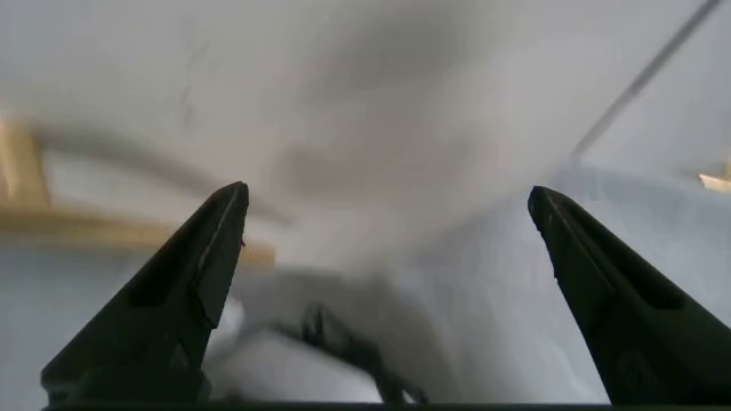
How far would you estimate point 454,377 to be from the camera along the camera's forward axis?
0.691m

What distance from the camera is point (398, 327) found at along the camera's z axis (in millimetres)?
735

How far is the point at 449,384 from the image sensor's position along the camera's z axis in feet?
2.263

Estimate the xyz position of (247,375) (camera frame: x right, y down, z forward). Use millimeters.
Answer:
(-158, 234, 511)

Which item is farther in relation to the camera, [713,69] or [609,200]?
[609,200]

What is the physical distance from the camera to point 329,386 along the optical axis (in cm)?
49.2

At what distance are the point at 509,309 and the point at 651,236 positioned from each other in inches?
10.95

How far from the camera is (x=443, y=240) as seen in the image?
758mm

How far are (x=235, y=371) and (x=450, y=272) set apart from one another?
425 mm

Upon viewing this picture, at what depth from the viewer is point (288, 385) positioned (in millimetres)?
499

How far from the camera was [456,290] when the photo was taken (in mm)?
727

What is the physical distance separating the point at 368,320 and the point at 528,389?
31.2 cm

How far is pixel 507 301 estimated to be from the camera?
700mm

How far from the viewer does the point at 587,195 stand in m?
0.701

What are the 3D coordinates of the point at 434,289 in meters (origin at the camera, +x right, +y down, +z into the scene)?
(0.141, 0.167, 0.738)

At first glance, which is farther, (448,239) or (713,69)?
(448,239)

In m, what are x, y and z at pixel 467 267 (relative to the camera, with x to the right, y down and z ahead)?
(0.206, 0.124, 0.736)

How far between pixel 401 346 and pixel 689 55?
606 mm

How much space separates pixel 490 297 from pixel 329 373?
0.357 meters

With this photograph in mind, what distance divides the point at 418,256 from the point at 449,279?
7.5 cm
